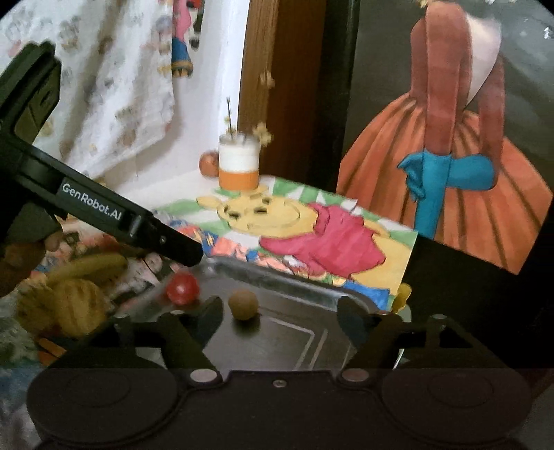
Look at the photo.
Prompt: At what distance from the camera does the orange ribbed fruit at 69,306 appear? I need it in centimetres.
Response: 15.0 cm

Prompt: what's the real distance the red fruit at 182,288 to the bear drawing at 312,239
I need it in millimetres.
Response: 192 mm

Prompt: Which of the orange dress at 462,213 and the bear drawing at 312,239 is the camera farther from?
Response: The orange dress

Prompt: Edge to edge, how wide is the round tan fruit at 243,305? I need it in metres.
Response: 0.025 m

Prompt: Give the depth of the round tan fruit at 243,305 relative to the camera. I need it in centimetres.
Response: 21.1 cm

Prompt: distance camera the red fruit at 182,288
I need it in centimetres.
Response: 22.1 cm

